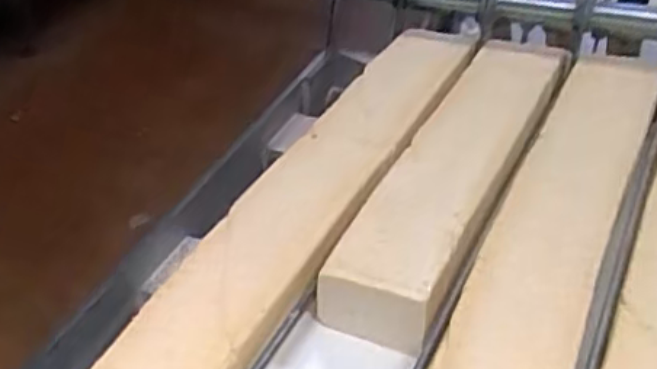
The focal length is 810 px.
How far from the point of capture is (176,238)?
0.678 m

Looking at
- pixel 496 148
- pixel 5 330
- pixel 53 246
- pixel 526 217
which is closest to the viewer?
pixel 526 217

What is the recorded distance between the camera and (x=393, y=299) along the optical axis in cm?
54.0

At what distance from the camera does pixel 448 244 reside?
1.888ft

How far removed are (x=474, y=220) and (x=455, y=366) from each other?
14.3 centimetres

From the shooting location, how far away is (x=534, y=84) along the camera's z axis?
741 millimetres

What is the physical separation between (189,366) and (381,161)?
0.831 ft

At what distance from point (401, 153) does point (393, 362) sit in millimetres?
184

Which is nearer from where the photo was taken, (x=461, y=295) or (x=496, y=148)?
(x=461, y=295)

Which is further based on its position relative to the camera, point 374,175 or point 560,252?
point 374,175

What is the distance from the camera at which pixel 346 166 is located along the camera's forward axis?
0.646 metres

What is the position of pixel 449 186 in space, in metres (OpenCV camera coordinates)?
(0.088, 0.002, 0.622)

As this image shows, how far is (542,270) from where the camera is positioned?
552 mm

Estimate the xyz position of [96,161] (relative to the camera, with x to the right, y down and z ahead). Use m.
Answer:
(-0.703, -0.070, 2.409)

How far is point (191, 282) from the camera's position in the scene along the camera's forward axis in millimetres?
548

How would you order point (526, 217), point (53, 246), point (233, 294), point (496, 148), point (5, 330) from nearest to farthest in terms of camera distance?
point (233, 294) → point (526, 217) → point (496, 148) → point (5, 330) → point (53, 246)

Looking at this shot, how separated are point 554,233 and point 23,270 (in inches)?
75.47

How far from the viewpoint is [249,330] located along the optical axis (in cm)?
50.2

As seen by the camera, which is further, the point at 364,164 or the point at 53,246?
the point at 53,246

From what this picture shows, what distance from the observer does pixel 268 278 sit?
21.32 inches

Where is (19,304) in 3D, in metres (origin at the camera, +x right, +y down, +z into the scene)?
(-0.838, 0.325, 2.109)

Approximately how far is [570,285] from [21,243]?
2.016 m

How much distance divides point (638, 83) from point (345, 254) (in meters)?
0.327
